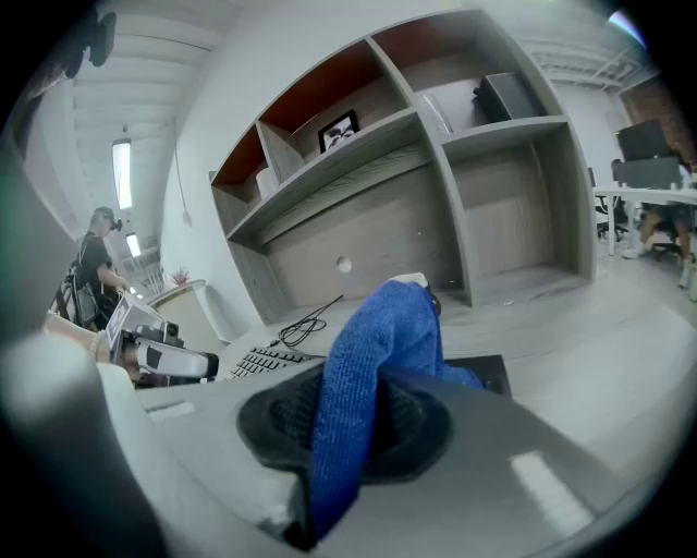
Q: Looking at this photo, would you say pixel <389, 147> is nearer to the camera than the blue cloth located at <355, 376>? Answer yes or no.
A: No.
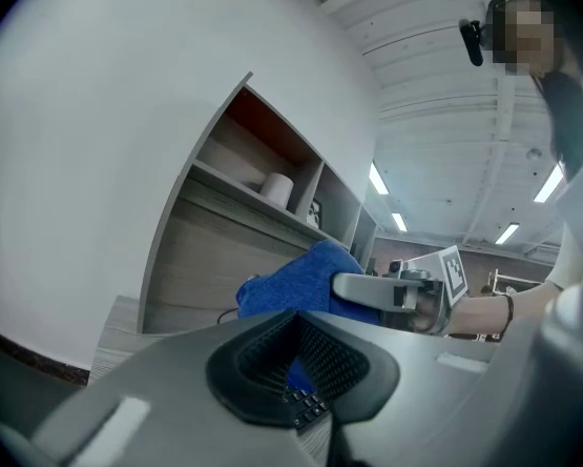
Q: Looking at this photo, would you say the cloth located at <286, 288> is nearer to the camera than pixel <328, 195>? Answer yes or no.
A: Yes.
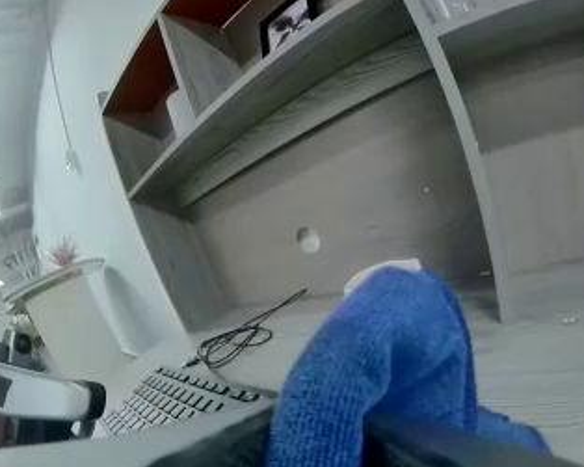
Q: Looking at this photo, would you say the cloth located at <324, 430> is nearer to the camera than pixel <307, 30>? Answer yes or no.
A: Yes.
